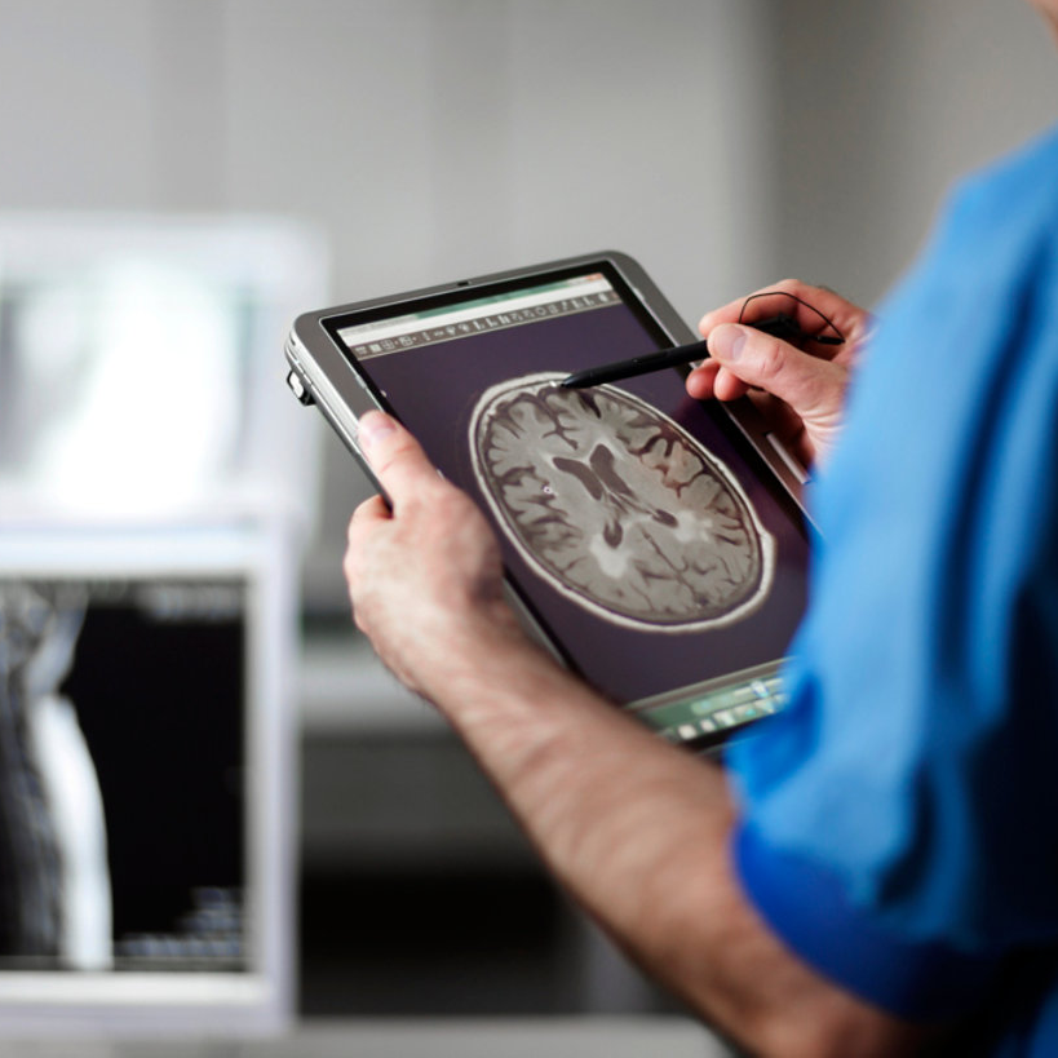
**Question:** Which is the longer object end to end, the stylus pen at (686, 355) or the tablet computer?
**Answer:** the tablet computer

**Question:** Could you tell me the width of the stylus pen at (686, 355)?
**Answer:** 0.9 centimeters

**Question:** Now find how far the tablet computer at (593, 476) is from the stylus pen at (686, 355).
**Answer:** 10.1 centimeters

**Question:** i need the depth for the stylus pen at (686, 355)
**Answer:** 122.6 centimeters

